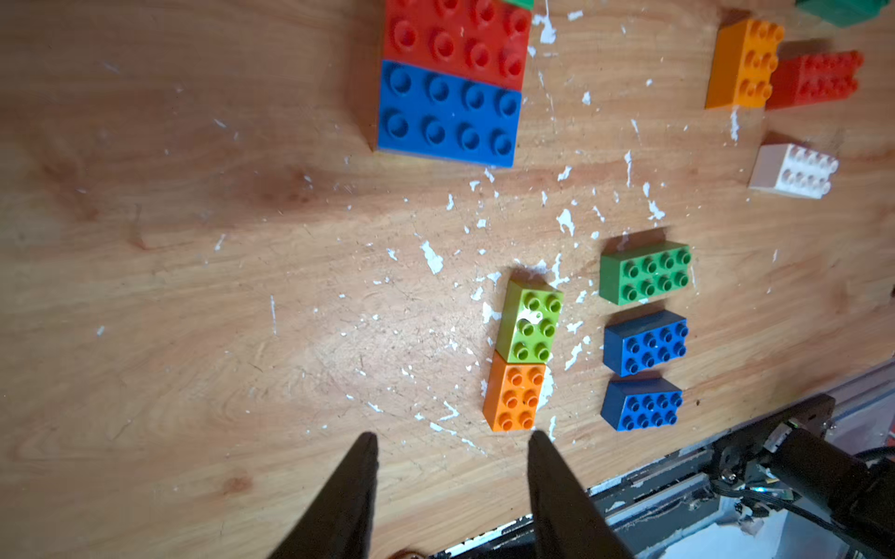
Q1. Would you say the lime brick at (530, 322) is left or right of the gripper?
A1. right

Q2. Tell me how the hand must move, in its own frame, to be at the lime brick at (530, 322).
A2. right by 5.1 cm, down by 3.1 cm, forward by 10.4 cm

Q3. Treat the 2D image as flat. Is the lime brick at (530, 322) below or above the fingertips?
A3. above

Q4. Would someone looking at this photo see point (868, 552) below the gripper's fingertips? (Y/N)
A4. Y

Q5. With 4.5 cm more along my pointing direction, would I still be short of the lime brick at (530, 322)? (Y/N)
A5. Y

